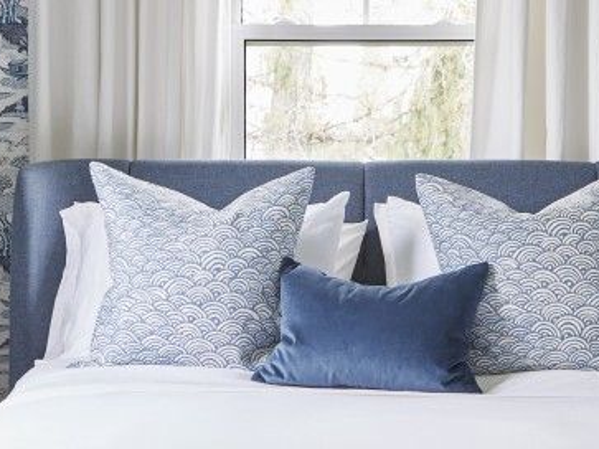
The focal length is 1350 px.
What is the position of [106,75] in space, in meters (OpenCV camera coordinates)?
(-0.55, -0.43, 3.90)

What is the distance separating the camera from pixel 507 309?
3.08 metres

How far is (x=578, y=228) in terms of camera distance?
3.14m

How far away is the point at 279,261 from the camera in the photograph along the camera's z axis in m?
3.21

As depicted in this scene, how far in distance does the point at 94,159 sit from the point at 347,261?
34.5 inches

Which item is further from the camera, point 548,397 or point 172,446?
point 548,397

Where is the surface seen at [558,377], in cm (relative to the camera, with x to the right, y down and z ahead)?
(58, 34, 299)

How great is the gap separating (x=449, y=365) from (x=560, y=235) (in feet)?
1.45

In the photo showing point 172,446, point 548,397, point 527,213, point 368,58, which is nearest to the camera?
point 172,446

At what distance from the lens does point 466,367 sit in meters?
2.96

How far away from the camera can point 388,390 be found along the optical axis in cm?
293

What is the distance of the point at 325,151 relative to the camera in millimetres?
4111

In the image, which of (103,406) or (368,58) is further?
(368,58)

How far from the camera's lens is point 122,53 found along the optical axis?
12.8ft

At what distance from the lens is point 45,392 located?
292 centimetres

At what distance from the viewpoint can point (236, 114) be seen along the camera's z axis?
4004 millimetres

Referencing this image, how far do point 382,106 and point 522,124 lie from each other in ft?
1.59

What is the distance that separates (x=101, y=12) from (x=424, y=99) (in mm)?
987

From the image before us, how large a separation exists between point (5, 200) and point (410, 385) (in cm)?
162

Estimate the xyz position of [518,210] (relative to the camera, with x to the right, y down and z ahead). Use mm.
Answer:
(585, -37, 3574)

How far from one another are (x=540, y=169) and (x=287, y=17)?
3.15 ft

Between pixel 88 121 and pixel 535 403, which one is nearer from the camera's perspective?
pixel 535 403

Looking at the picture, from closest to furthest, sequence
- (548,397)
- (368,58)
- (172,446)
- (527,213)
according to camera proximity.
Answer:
(172,446) → (548,397) → (527,213) → (368,58)
